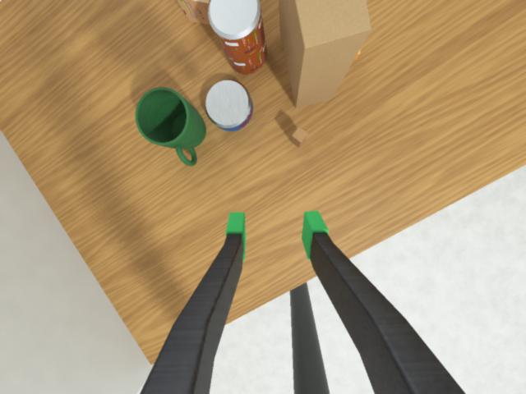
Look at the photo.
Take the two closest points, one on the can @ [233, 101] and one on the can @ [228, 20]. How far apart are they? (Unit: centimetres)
2.3

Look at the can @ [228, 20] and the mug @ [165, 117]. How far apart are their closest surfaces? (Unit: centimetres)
9.8

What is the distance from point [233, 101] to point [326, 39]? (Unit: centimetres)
19.9

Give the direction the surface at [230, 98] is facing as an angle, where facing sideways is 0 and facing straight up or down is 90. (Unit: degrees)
90

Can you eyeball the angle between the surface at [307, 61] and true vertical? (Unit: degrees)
0

